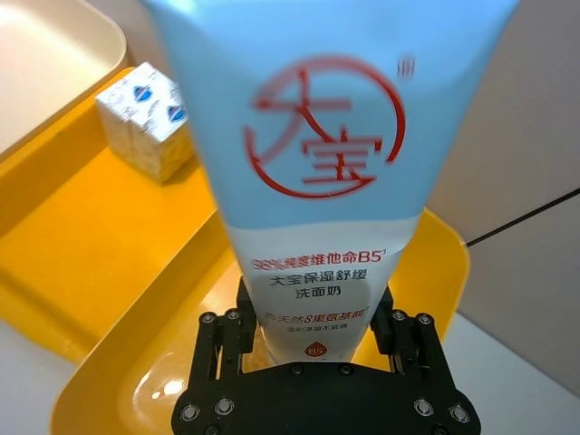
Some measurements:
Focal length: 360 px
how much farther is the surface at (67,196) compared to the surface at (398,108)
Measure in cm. Approximately 30.3 cm
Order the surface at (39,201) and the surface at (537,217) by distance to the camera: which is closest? The surface at (537,217)
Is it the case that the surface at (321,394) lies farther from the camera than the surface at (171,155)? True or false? False
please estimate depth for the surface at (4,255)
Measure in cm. Approximately 33.5 cm
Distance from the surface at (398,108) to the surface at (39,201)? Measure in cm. Approximately 39.7 cm
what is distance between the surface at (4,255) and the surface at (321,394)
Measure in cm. Approximately 36.1 cm
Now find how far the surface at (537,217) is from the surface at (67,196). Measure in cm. Approximately 43.1 cm
